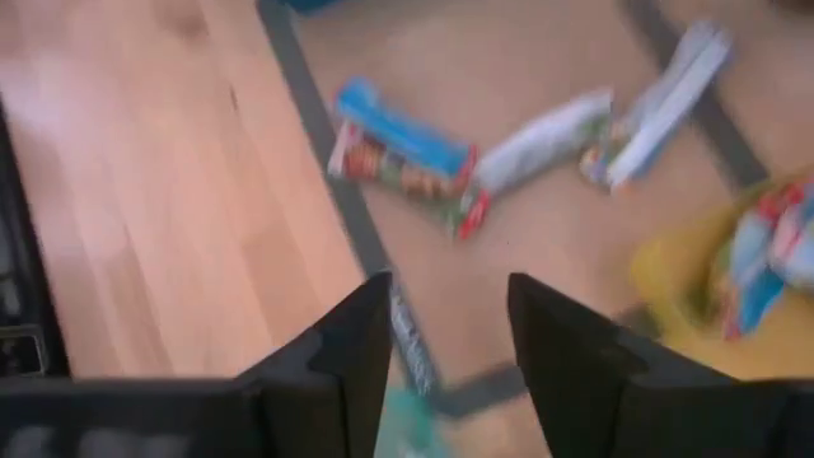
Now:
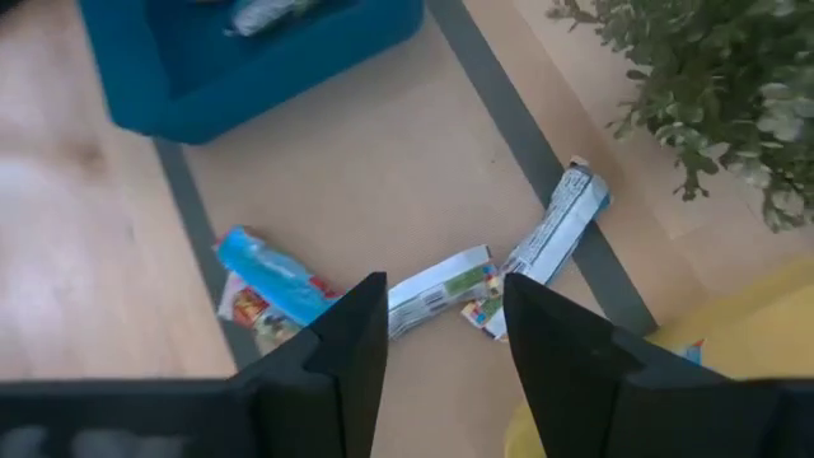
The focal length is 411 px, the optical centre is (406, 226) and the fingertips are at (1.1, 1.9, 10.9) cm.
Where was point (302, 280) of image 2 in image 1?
[422, 130]
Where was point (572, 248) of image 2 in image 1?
[692, 102]
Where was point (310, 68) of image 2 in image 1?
out of view
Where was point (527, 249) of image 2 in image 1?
[648, 101]
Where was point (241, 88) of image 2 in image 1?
out of view
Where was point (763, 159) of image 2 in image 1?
out of view
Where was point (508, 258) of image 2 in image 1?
[629, 108]
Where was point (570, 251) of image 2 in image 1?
[690, 105]
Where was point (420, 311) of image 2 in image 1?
[541, 155]
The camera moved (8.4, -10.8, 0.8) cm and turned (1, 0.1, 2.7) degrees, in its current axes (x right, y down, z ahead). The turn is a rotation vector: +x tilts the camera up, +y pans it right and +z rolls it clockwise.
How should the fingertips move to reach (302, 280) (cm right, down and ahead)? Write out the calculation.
In image 1: (422, 130)
Lens distortion: small
Corrected for the turn = (422, 130) rotated by (-1, -0.1, -2.7) degrees = (417, 137)
Parallax in y = 137 - 280 = -143 px
Pixels from centre = 137 - 226 = -89 px
Depth = (focal length * move down - pixels from centre * move ahead) / parallax = (411 * (-10.8) - (-89) * 0.8) / (-143) = (-4438.8 - (-71.2)) / (-143) = -4367.6 / (-143) = 30.5 cm
Right of the camera = (x - centre x) * depth / focal length = (302 - 406) * 30.5 / 411 = -7.7 cm
Down from the camera = (y - centre y) * depth / focal length = (280 - 226) * 30.5 / 411 = 4.0 cm
From the fingertips = (right, down, depth) - fingertips = (-7.7, 4.0, 30.5) - (1.1, 1.9, 10.9) = (-8.8, 2.1, 19.6) cm
Between the fingers? no
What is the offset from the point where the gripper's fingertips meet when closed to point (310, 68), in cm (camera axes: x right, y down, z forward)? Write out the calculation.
In image 1: out of view, so can't triangulate
Depth by eye ~ 32.0 cm
Right of the camera = (x - centre x) * depth / focal length = (310 - 406) * 32.0 / 411 = -7.5 cm
Down from the camera = (y - centre y) * depth / focal length = (68 - 226) * 32.0 / 411 = -12.3 cm
From the fingertips = (right, down, depth) - fingertips = (-7.5, -12.3, 32.0) - (1.1, 1.9, 10.9) = (-8.6, -14.2, 21.1) cm
Between the fingers? no
